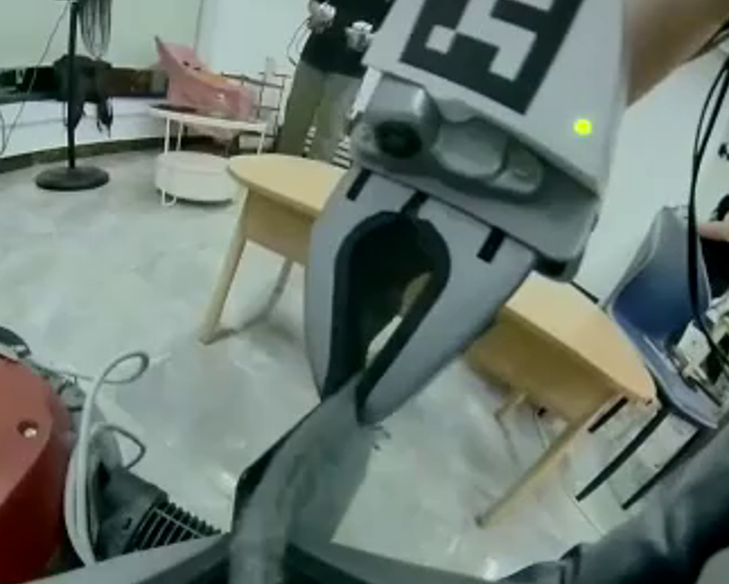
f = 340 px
what is distance of point x=183, y=492 to the camera
(Unit: meters) Just the number. -> 0.49
Is it more than 0.26 m from the camera to point x=93, y=524? Reply YES or NO. -> NO
Between point x=190, y=95 and point x=86, y=161, which is further from where the shot was taken? -> point x=190, y=95
Out of point x=46, y=156 and point x=253, y=77, which one is the farther away? -> point x=253, y=77
